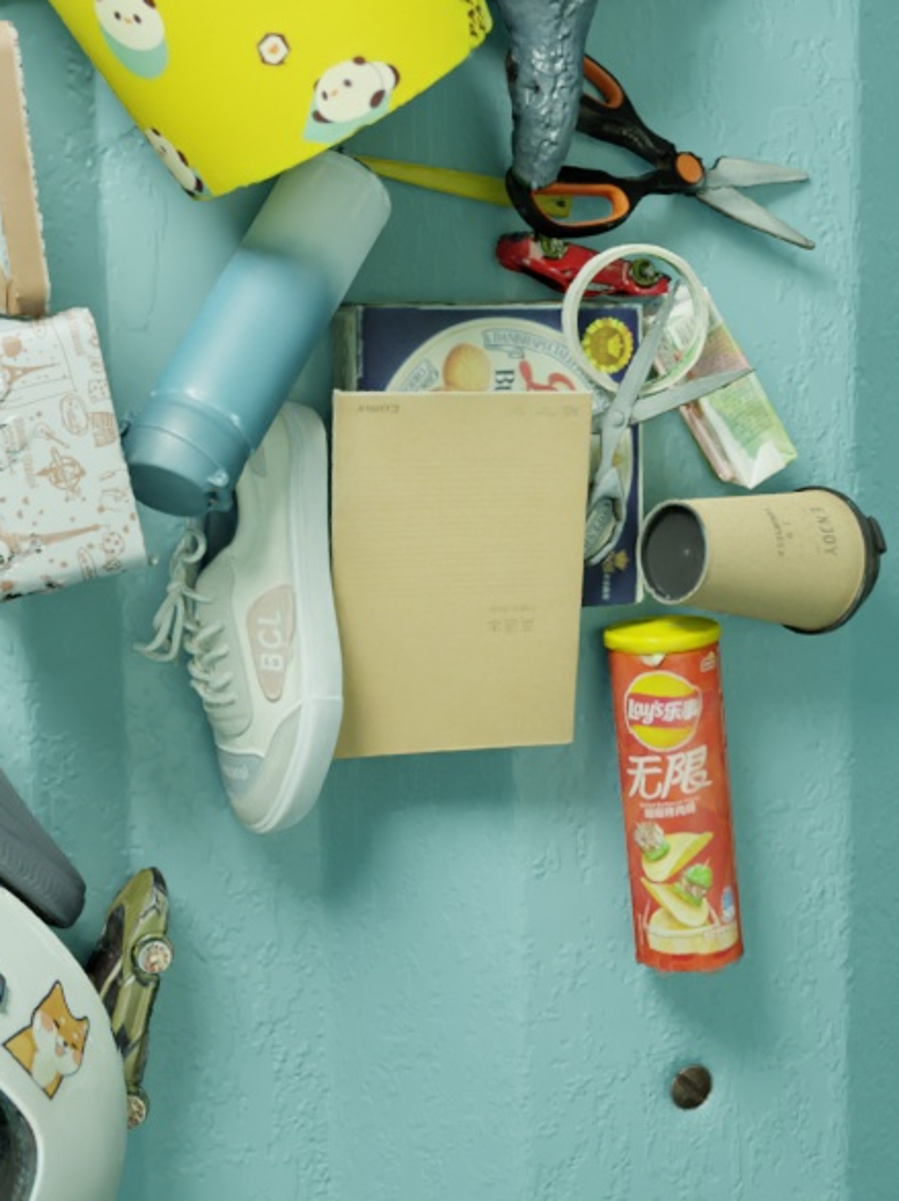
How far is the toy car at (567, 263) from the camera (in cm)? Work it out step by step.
Opposite edges: (494, 249), (666, 290)
Physical span parallel to the image plane ≈ 10.4 cm
Apparent span = √((666 − 494)² + (290 − 249)²) = 177 px
Focal length ≈ 1880 px
Depth = focal length × physical span ÷ apparent span = 1880 × 10.4 ÷ 177 = 110.5 cm
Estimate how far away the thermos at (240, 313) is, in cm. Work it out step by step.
Opposite edges: (349, 156), (151, 508)
Physical span parallel to the image plane ≈ 21.3 cm
Apparent span = √((349 − 151)² + (508 − 156)²) = 404 px
Depth = focal length × physical span ÷ apparent span = 1880 × 21.3 ÷ 404 = 99.1 cm
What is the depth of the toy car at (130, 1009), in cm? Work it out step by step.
Opposite edges: (166, 884), (128, 1123)
Physical span parallel to the image plane ≈ 13.5 cm
Apparent span = √((166 − 128)² + (1123 − 884)²) = 242 px
Depth = focal length × physical span ÷ apparent span = 1880 × 13.5 ÷ 242 = 104.9 cm
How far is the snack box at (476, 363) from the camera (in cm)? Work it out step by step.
Opposite edges: (333, 334), (640, 334)
Physical span parallel to the image plane ≈ 18.0 cm
Apparent span = 640 − 333 = 307 px
Depth = focal length × physical span ÷ apparent span = 1880 × 18.0 ÷ 307 = 110.2 cm
